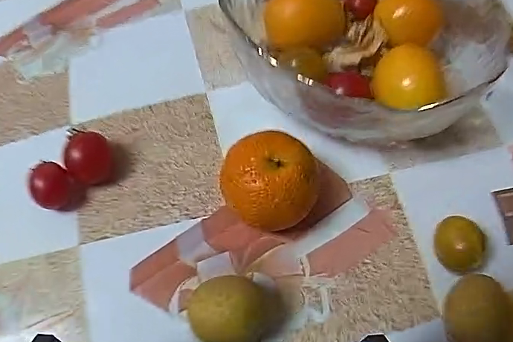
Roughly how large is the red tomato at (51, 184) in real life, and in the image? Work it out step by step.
Physical size ≈ 1.9 cm
Endpoints: (51, 162), (51, 209)
Size in the image = 209 − 162 = 47 px
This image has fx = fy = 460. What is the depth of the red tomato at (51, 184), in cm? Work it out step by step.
Depth = focal length × physical size / size in the image = 460 × 1.9 / 47 = 18.6 cm
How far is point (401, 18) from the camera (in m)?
0.179
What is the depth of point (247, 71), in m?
0.180
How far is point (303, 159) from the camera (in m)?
0.158
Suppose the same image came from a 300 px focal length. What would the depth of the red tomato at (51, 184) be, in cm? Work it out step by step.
Depth = focal length × physical size / size in the image = 300 × 1.9 / 47 = 12.1 cm
